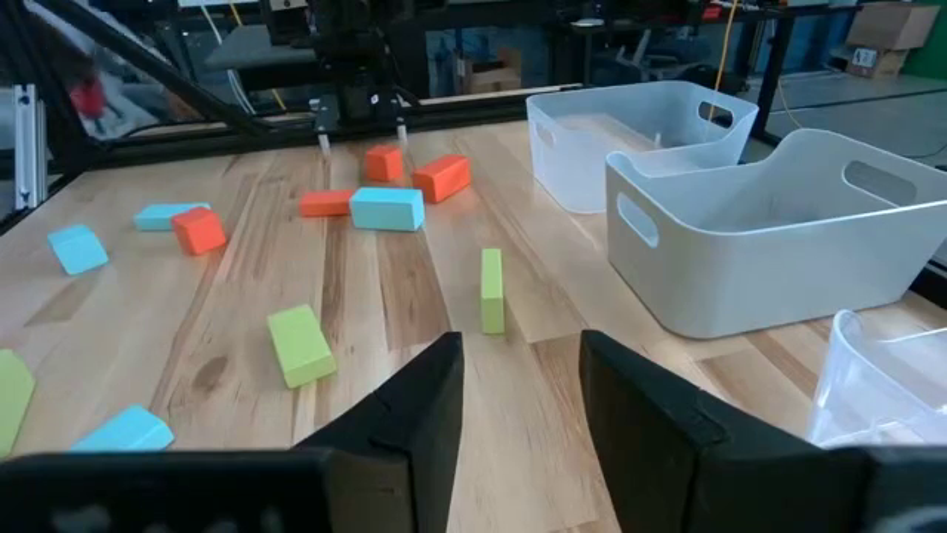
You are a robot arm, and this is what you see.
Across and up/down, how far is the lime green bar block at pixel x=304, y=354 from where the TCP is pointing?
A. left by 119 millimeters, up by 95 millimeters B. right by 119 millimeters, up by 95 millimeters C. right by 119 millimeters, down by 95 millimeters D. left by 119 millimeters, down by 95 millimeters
D

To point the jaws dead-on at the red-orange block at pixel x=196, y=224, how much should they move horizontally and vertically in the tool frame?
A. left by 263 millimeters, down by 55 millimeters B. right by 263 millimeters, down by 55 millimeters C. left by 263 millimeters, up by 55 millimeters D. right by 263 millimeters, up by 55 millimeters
A

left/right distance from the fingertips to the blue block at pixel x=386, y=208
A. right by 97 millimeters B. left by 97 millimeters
B

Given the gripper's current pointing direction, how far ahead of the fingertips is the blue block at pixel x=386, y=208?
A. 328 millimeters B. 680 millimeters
A

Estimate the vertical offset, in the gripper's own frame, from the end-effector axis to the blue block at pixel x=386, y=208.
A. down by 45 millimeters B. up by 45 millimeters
A

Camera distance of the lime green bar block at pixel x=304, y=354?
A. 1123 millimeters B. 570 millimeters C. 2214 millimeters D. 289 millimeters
D

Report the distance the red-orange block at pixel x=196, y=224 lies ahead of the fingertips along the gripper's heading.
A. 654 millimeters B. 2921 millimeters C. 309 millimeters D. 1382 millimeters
C

